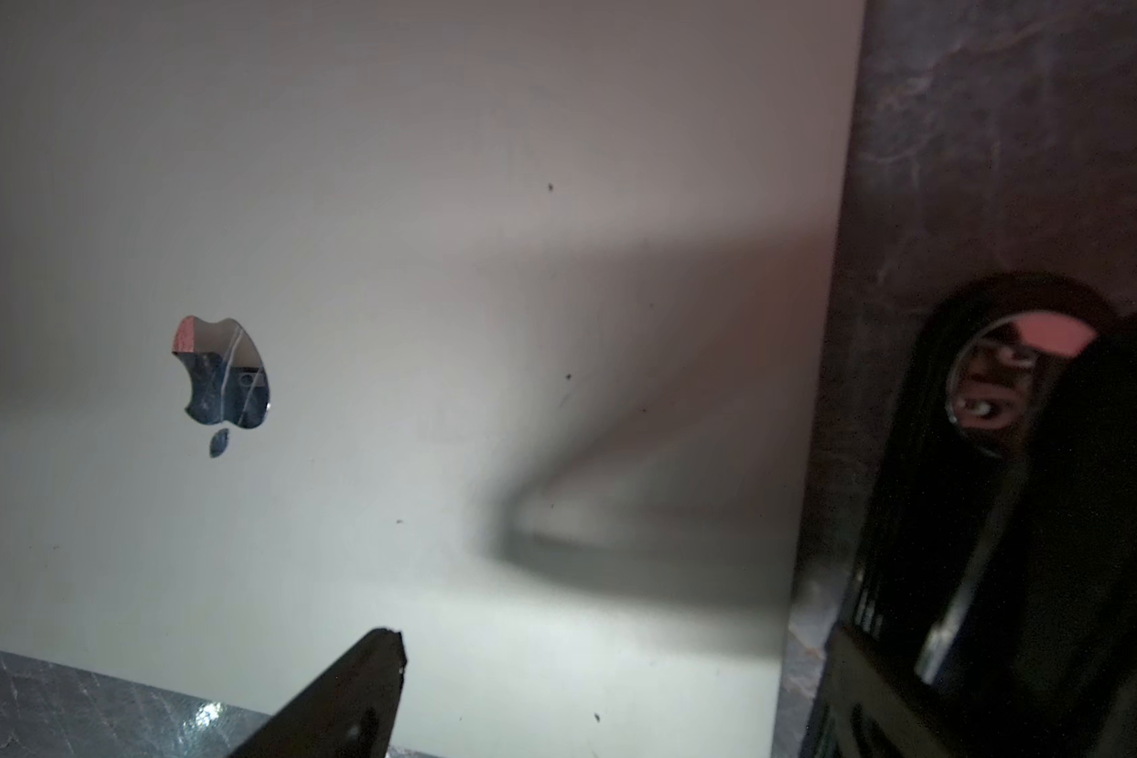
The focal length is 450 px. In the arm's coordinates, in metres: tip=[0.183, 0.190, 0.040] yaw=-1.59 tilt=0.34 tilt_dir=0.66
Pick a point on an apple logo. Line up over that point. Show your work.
Apple logo: pixel (217, 352)
Where the gripper would land: (633, 571)
Error right in the image ≈ -0.121 m
Error up in the image ≈ 0.054 m
Image right, in the arm's axes = (cos(yaw), sin(yaw)) = (cos(-1.59), sin(-1.59)) = (-0.019, -1.000)
Image up, in the arm's axes = (-sin(yaw), cos(yaw)) = (1.000, -0.019)
Move = error right × image right + error up × image up = -0.121 × (-0.019, -1.000) + 0.054 × (1.000, -0.019) = (0.056, 0.120) m
New position = tip + move = (0.183, 0.190) + (0.056, 0.120) = (0.239, 0.310) m
Distance to move = √(0.056² + 0.120²) = 0.132 m
Lined up to begin with (within 0.02 m)? 0.132 ≥ 0.02, so no
